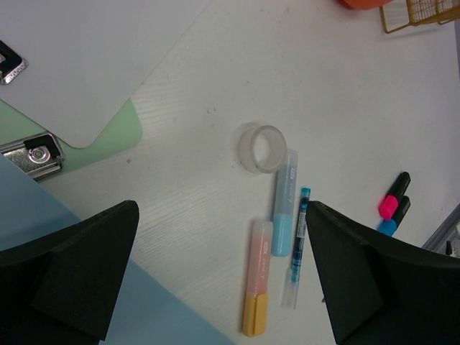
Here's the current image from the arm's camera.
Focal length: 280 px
Measured sideways from the fingers, the position of the blue pen at (x=291, y=289) is 7.7 cm to the right.
The blue highlighter at (x=389, y=226) is located 39.8 cm from the end effector's fingertips.
Relative to the gripper, the light blue sheet at (x=149, y=316) is on the left.
Projected onto the approach axis, the distance from the fingertips to the blue pen at (x=291, y=289) comes to 2.5 cm.
